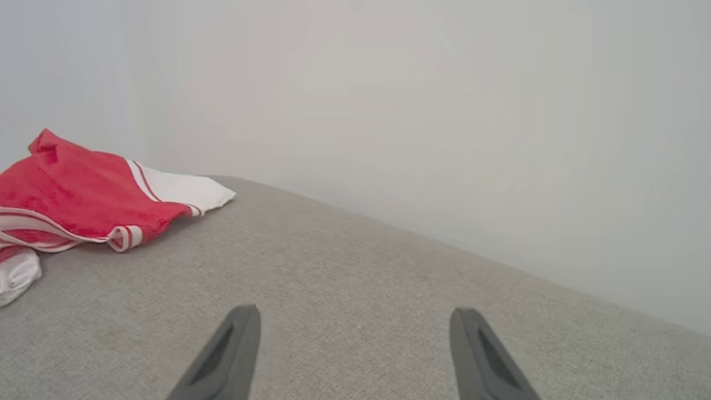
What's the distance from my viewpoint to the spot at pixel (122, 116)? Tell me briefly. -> It's about 96.9 centimetres away.
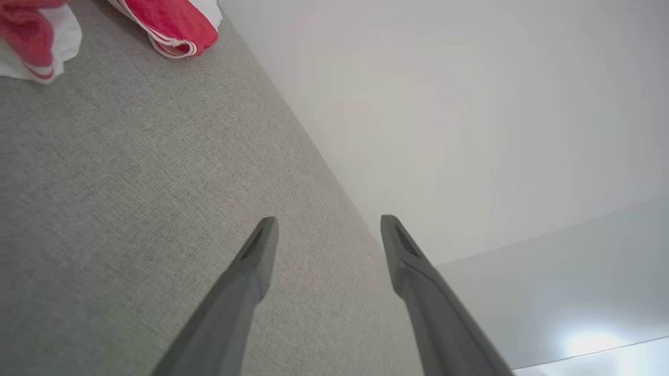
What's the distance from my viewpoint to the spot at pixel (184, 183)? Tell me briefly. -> It's about 17.5 centimetres away.
